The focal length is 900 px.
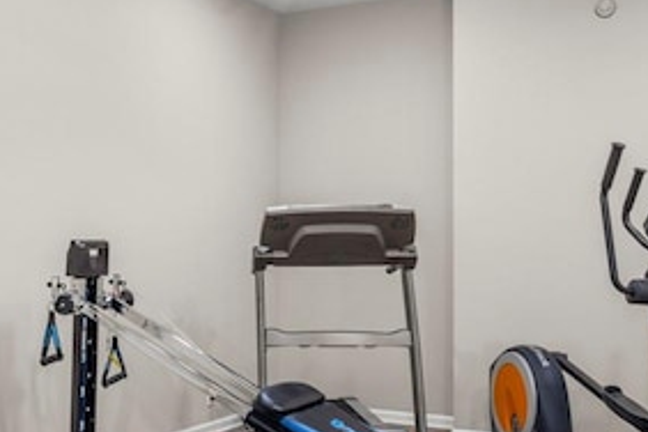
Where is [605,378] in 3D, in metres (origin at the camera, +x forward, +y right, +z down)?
(5.40, 1.61, 0.95)

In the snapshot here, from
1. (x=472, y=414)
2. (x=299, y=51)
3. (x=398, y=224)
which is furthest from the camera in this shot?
(x=299, y=51)

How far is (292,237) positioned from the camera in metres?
4.74

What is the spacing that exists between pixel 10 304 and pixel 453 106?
310 centimetres

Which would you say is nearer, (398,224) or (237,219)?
(398,224)

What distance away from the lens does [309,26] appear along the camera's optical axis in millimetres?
6652

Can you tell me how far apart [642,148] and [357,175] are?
1.86 metres

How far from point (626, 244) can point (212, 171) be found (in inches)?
98.6

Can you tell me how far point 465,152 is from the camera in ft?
18.9

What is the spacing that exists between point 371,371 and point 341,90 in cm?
200

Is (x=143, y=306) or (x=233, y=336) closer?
(x=143, y=306)

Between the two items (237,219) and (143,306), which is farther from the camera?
(237,219)

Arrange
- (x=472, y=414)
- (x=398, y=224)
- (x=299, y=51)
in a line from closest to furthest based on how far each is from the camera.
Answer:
(x=398, y=224) < (x=472, y=414) < (x=299, y=51)

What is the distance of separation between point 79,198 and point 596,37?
3.13m

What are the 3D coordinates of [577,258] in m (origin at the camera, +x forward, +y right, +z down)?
(5.49, 1.46, 0.26)

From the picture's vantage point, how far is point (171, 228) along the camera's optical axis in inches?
211

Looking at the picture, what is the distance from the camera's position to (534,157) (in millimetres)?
5610

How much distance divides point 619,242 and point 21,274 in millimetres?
3358

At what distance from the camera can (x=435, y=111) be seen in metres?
6.23

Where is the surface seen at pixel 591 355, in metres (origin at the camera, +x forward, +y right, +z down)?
(5.43, 1.54, 0.82)

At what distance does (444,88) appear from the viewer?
6216 mm

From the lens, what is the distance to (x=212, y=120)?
5837 mm

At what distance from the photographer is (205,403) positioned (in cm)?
568
